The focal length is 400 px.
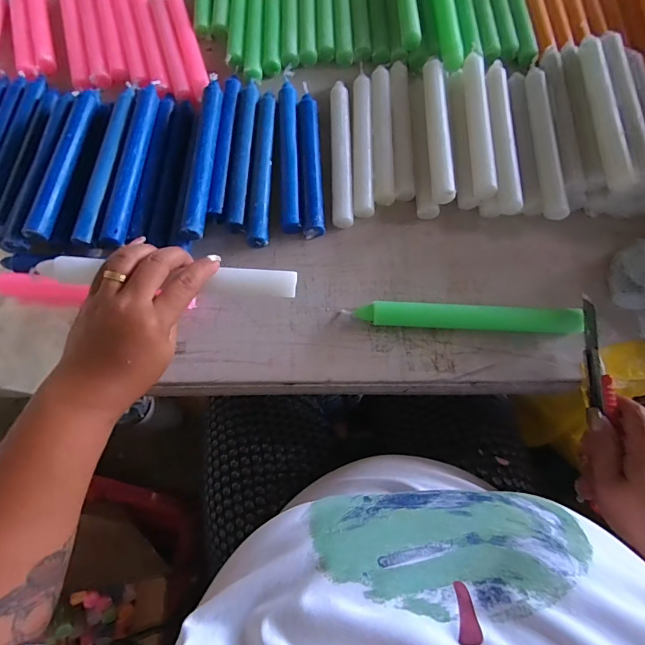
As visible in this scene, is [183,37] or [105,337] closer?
[105,337]

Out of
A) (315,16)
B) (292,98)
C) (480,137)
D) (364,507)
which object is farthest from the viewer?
(315,16)

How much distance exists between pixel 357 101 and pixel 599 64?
26.4 centimetres

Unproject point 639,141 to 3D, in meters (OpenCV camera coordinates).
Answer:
(0.307, -0.175, 0.390)

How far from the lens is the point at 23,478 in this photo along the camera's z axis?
262 mm

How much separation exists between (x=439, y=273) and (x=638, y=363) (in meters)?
0.198

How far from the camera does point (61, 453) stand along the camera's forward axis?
27.2 cm

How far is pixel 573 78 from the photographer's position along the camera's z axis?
45.9 cm

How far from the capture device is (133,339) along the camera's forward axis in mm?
275

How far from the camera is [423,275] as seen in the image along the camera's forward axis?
409 millimetres

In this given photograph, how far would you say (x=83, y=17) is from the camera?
1.758 ft

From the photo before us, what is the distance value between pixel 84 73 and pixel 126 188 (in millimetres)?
213

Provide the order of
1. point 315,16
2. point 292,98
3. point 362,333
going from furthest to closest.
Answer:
point 315,16
point 292,98
point 362,333

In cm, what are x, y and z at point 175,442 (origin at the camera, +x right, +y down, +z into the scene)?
(-40.8, 33.2, 111.6)

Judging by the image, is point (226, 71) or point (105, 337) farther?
point (226, 71)

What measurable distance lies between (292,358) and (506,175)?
0.284 meters

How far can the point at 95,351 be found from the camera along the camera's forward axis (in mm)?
281

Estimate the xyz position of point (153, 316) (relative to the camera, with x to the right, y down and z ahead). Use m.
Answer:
(-0.116, -0.004, 0.277)

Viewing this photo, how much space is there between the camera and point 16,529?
255mm

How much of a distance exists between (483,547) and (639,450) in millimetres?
177

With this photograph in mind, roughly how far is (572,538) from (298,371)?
23.8 cm

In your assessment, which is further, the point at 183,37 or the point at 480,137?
the point at 183,37

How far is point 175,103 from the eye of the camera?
0.478 meters
